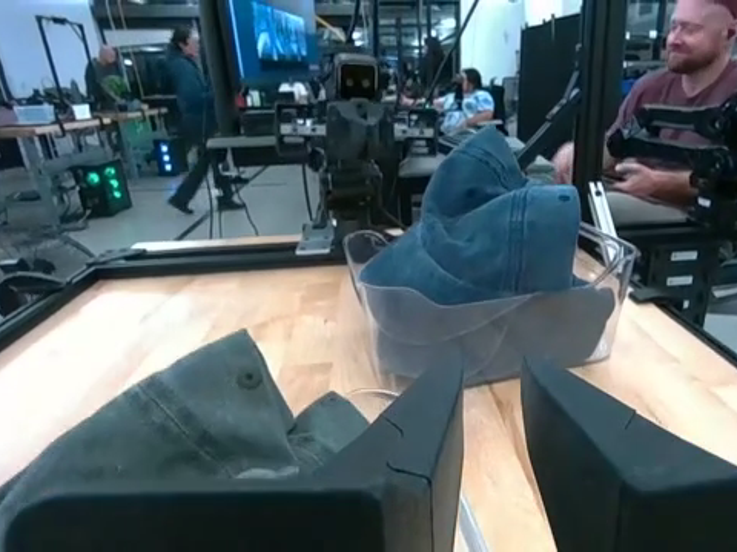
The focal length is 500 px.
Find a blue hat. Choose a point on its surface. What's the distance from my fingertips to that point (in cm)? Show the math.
Where the fingertips would meet: at (484, 367), depth ≈ 11.0 cm
Blue hat: at (481, 301), depth ≈ 42.8 cm
Ahead = object depth − fingertip depth = 42.8 − 11.0 = 31.8 cm
Right of the fingertips ≈ 2.7 cm
Down from the fingertips ≈ -0.1 cm
Total distance = √(ahead² + right² + down²) = √(31.8² + 2.7² + (-0.1)²) = 31.9 cm
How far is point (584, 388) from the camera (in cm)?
8.5
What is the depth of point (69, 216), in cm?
416.3
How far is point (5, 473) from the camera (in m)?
0.356
